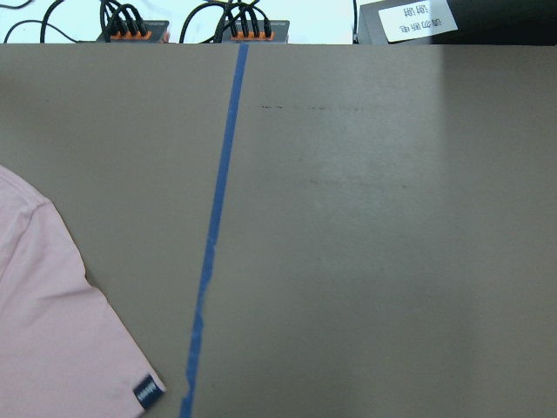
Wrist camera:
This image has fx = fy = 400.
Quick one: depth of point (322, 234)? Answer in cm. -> Somewhere near 36.8 cm.
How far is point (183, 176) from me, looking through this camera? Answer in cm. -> It's 40.4 cm away.
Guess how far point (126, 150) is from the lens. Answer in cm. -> I'd say 42.1 cm.
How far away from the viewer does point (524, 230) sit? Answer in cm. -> Roughly 34.8 cm from the viewpoint.
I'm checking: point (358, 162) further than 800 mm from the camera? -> no
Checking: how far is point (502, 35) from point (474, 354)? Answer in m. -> I'd say 0.320 m.
